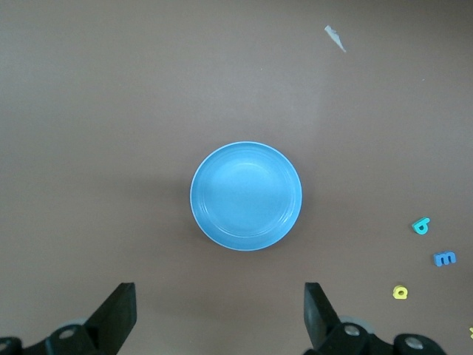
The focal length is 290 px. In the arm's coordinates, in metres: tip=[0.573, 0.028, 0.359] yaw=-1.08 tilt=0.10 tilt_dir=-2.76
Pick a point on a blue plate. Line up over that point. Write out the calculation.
Blue plate: pixel (245, 188)
Spot straight below the gripper: (235, 178)
Offset right in the picture ~ 0.019 m
Offset up in the picture ~ -0.018 m
Picture right, in the arm's axes = (cos(yaw), sin(yaw)) = (cos(-1.08), sin(-1.08)) = (0.471, -0.882)
Picture up, in the arm's axes = (-sin(yaw), cos(yaw)) = (0.882, 0.471)
Move = offset right * picture right + offset up * picture up = 0.019 * (0.471, -0.882) + (-0.018) * (0.882, 0.471) = (-0.007, -0.025) m
Goal = tip + move = (0.573, 0.028) + (-0.007, -0.025) = (0.566, 0.003) m
Length of the move = sqrt((-0.007)**2 + (-0.025)**2) = 0.026 m
Lined up before the move (within 0.02 m)? 0.026 >= 0.02, so no
